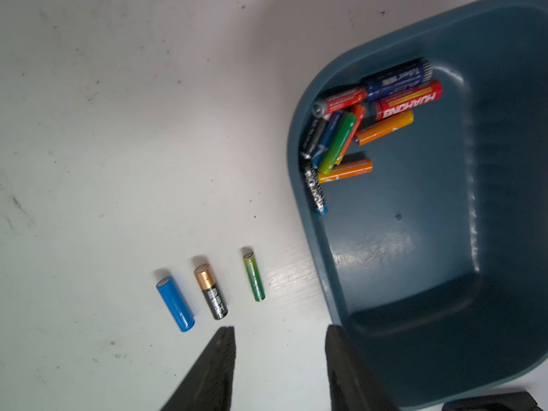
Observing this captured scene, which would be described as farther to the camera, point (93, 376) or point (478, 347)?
point (93, 376)

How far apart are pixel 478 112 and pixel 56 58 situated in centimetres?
30.5

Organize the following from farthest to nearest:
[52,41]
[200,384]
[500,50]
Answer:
[52,41]
[500,50]
[200,384]

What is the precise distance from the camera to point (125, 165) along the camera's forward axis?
0.186 metres

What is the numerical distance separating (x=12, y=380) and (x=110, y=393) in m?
0.089

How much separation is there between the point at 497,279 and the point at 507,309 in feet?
0.080

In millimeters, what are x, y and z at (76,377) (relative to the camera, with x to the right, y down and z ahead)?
(-196, 161, 244)

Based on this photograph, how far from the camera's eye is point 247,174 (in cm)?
19.0

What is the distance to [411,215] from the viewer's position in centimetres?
20.1

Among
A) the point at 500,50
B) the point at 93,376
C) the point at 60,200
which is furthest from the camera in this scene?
the point at 93,376

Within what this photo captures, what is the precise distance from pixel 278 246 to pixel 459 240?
0.166 meters

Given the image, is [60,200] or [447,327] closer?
[60,200]

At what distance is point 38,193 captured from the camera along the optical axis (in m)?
0.191

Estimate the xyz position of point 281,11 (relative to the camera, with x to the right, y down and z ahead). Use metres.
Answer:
(0.006, -0.124, 0.160)

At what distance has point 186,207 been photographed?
19.7 cm

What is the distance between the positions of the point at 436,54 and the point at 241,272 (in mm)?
219

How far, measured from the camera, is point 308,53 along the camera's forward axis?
0.168 metres

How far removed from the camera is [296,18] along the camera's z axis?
0.530 ft

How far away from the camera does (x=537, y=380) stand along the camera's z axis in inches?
10.66

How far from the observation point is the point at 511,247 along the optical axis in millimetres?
184

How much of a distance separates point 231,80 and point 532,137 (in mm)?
206

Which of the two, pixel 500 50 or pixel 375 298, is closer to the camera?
pixel 500 50

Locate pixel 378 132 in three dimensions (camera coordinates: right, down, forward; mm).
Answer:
(78, -51, 172)
